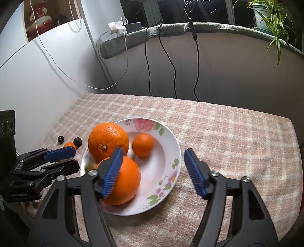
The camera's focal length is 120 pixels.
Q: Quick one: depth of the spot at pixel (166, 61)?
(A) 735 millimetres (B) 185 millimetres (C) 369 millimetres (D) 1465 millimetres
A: C
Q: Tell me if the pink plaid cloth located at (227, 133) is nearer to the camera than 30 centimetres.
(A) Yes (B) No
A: A
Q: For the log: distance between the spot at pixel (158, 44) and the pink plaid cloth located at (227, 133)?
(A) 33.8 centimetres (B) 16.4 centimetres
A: A
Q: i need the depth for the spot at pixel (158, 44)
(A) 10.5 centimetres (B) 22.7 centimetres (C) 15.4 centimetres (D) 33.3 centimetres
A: D
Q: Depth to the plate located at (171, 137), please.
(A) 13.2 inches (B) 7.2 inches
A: B
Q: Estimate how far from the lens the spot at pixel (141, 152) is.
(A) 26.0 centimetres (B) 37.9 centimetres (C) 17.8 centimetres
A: C
